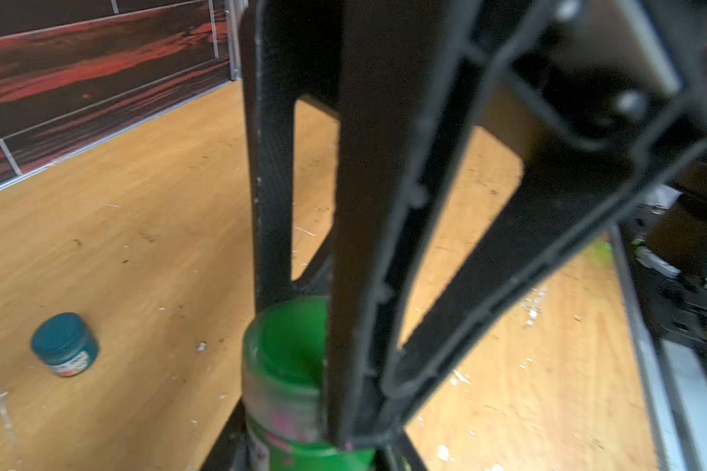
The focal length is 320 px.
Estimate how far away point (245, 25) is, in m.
0.07
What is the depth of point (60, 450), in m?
0.21
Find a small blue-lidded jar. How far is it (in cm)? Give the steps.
Location: (65, 346)
Edge pixels: (45, 321), (86, 368)
Span in the image = √((86 − 45)² + (368 − 321)²) = 62 px
True span ≈ 4.3 cm
Depth = focal length × true span ÷ span in the image = 320 × 4.3 ÷ 62 = 22.2 cm
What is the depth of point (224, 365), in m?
0.25
